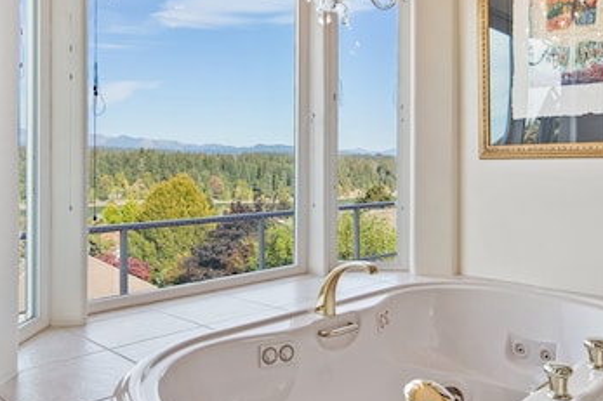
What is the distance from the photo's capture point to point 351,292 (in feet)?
7.80

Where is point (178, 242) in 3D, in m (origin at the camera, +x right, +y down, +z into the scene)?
(-0.57, 0.20, 2.58)

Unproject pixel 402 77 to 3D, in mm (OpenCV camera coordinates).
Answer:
(548, -663, 2972)

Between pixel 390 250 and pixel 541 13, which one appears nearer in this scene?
pixel 541 13

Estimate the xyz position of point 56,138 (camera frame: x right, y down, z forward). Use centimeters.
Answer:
(-89, -23, 204)

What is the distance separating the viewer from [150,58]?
94.7 inches

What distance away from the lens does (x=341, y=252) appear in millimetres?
3025

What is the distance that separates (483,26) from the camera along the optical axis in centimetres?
267

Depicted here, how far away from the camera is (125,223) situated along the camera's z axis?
2.42m

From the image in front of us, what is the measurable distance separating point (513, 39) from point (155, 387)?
2191 millimetres

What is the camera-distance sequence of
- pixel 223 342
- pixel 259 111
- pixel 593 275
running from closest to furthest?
pixel 223 342
pixel 593 275
pixel 259 111

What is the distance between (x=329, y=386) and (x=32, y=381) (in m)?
0.94

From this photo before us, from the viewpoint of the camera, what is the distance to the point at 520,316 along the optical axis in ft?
7.32

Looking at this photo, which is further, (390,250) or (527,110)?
(390,250)

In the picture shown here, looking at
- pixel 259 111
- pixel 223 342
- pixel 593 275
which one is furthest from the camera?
pixel 259 111

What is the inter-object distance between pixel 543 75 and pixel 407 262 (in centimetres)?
117

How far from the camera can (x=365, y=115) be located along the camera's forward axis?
301 centimetres

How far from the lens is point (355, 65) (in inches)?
118

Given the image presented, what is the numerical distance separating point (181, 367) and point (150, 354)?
0.19m

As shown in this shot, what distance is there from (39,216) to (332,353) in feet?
3.83

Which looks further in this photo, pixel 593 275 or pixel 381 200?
pixel 381 200

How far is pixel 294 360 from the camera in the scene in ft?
6.02

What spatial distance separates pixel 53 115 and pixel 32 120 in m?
0.07
